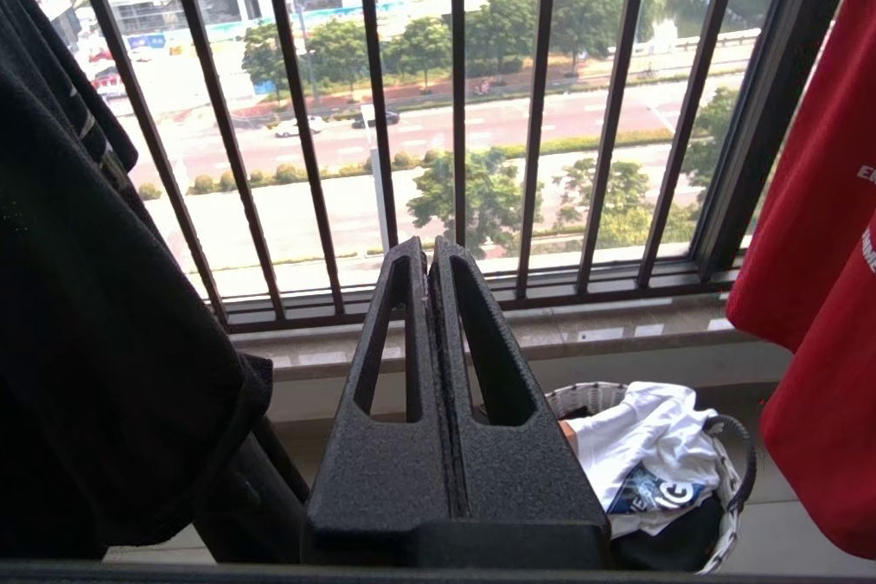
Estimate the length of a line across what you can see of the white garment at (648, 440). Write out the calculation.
Physical size ≈ 21.2 cm
Edge pixels: (627, 390), (680, 514)
Size in pixels = sqrt((680 - 627)^2 + (514 - 390)^2) = 135 px
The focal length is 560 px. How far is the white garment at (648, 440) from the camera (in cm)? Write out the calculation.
Distance from the camera = focal length * physical size / size in pixels = 560 * 21.2 / 135 = 87.9 cm
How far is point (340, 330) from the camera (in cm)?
125.0
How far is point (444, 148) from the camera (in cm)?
102.0
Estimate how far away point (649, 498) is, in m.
0.850
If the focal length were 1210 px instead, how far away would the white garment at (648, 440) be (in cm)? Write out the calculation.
Distance from the camera = focal length * physical size / size in pixels = 1210 * 21.2 / 135 = 190.0 cm
